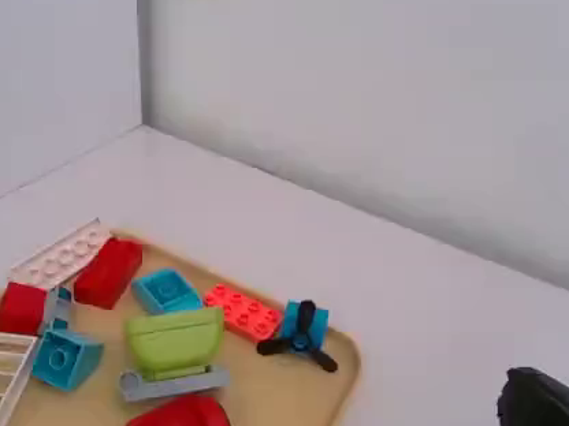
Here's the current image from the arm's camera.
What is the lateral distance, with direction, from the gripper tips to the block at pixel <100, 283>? Left 4 inches
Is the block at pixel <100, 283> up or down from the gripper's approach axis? Down
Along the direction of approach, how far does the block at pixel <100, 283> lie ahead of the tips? 11 inches
